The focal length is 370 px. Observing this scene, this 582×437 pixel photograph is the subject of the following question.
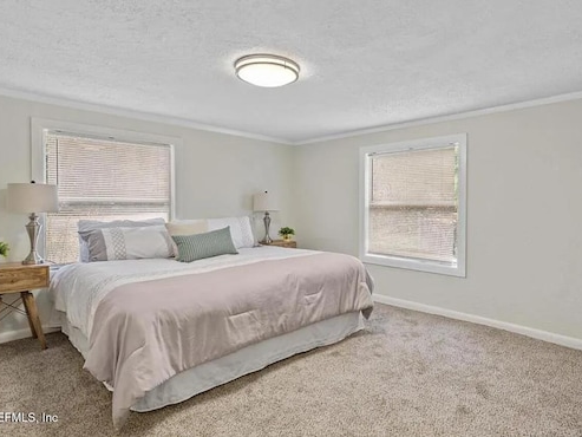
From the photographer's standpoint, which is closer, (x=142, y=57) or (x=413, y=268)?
(x=142, y=57)

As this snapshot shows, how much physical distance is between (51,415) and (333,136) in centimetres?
403

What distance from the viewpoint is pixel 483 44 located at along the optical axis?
209cm

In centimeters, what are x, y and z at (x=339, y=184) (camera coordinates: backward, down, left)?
(-498, -45, -67)

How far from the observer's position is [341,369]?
2.69 meters

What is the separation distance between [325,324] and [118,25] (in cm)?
253

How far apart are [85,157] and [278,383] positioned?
292cm

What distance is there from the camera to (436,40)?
81.8 inches

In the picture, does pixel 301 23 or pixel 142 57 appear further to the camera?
pixel 142 57

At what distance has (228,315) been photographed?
2452 millimetres

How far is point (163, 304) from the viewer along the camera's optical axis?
2.23 metres

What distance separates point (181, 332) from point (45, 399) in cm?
96

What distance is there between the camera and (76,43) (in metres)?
2.33

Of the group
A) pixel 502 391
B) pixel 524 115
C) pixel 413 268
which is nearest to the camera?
pixel 502 391

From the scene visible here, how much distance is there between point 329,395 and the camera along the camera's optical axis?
2327 millimetres

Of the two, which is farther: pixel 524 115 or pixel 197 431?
pixel 524 115

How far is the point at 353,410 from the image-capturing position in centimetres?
214

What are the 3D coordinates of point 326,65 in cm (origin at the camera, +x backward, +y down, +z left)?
(-252, -104, -25)

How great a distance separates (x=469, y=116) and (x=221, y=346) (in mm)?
3166

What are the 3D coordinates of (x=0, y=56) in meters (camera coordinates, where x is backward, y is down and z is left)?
(-2.61, -1.06, 1.88)

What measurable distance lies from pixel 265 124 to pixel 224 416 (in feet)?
10.6

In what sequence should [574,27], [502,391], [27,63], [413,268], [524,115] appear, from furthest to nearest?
[413,268], [524,115], [27,63], [502,391], [574,27]

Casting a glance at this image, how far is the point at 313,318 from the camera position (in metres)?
2.97
